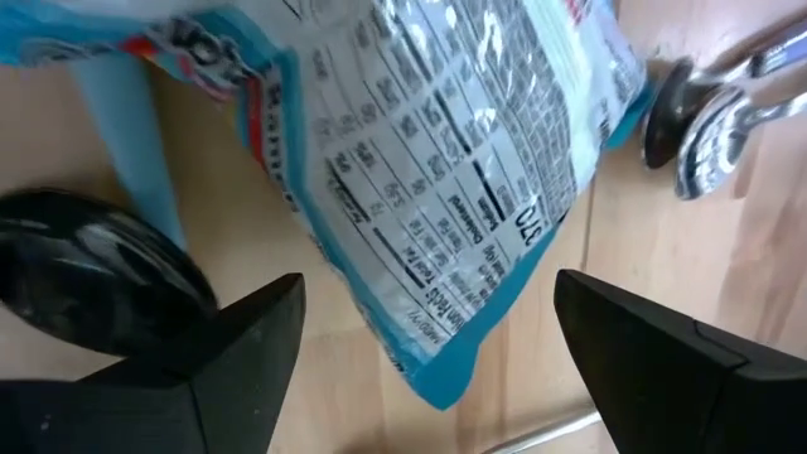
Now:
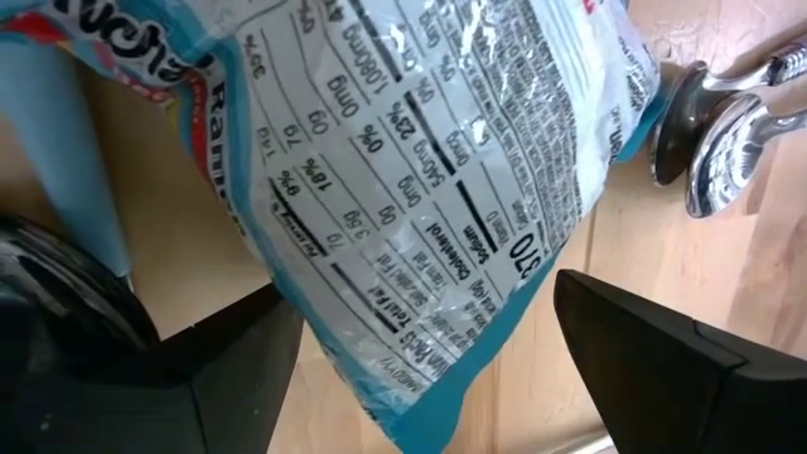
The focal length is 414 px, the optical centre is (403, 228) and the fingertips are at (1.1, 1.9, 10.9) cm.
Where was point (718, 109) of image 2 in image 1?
[703, 100]
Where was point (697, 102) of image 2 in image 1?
[684, 95]
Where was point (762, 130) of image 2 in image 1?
[746, 119]
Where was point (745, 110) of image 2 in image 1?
[729, 101]
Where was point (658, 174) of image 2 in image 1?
[648, 159]
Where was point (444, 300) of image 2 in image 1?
[462, 261]
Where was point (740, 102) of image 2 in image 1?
[723, 94]
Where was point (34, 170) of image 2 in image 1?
[109, 157]
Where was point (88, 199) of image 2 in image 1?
[154, 183]
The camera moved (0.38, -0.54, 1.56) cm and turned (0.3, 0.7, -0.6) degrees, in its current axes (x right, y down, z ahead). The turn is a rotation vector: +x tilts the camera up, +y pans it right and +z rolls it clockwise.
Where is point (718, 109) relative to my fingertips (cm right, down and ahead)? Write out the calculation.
Same point in image 1: (703, 100)
Lens distortion: small
Corrected for the turn = (703, 100) rotated by (-0.3, -0.7, 0.6) degrees = (696, 107)
Parallax in x = 696 - 718 = -22 px
Pixels from centre = 696 - 403 = 293 px
Depth = (focal length * move right - pixels from centre * move ahead) / parallax = (414 * 0.38 - 293 * 1.56) / (-22) = (157.32 - 457.08) / (-22) = -299.76 / (-22) = 13.6 cm
Right of the camera ~ 10.5 cm
Down from the camera ~ -4.0 cm
From the fingertips = (right, down, depth) - fingertips = (10.5, -4.0, 13.6) - (1.1, 1.9, 10.9) = (9.4, -5.9, 2.7) cm
Would the fingertips close on that exact spot? no
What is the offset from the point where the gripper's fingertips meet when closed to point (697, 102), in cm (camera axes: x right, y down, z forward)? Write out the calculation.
Same point in image 1: (684, 95)
Lens distortion: small
Corrected for the turn = (684, 95) rotated by (-0.3, -0.7, 0.6) degrees = (678, 101)
Parallax in x = 678 - 697 = -19 px
Pixels from centre = 678 - 403 = 275 px
Depth = (focal length * move right - pixels from centre * move ahead) / parallax = (414 * 0.38 - 275 * 1.56) / (-19) = (157.32 - 429) / (-19) = -271.68 / (-19) = 14.3 cm
Right of the camera ~ 10.3 cm
Down from the camera ~ -4.4 cm
From the fingertips = (right, down, depth) - fingertips = (10.3, -4.4, 14.3) - (1.1, 1.9, 10.9) = (9.2, -6.3, 3.4) cm
Would the fingertips close on that exact spot? no
